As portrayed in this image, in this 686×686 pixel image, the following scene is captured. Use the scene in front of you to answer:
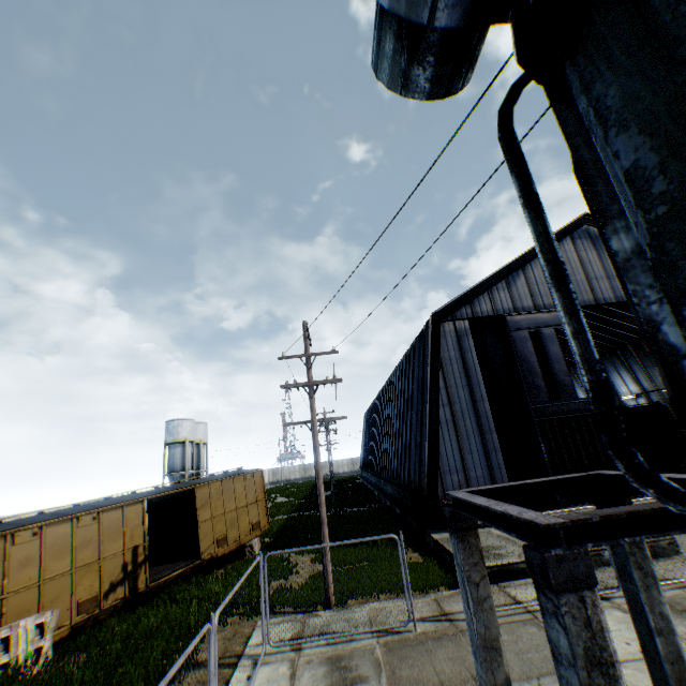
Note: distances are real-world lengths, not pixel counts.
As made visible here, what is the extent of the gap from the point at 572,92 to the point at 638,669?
9.48 metres

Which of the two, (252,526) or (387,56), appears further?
(252,526)

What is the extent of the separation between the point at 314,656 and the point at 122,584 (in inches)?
334

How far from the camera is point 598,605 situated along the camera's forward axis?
2.41m

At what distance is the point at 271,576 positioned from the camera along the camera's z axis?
14.4m

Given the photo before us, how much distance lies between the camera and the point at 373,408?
48312mm

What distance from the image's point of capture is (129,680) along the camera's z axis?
24.7 feet

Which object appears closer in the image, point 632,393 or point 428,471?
point 428,471

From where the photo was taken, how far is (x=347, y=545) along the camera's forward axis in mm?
17594

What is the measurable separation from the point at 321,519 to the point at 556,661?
9.90 m

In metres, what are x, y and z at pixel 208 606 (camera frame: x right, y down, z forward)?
(-4.36, 8.53, 11.12)

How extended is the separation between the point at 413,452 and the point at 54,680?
1697cm

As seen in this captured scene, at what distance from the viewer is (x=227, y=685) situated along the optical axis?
7.63 metres

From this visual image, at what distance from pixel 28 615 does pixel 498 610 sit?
1310cm

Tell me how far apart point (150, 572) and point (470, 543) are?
1573 cm

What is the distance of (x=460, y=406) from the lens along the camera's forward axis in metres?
18.7

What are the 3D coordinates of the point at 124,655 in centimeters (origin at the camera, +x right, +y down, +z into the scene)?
(-565, 810, 889)

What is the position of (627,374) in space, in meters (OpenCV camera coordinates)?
(28.70, 3.19, 34.59)

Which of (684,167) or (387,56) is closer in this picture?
(684,167)

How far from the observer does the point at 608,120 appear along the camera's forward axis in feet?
5.08

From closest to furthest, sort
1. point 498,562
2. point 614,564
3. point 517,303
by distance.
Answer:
point 614,564, point 498,562, point 517,303

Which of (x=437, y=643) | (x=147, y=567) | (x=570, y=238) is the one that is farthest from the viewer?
(x=570, y=238)

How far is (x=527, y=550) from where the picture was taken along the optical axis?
2.71 meters
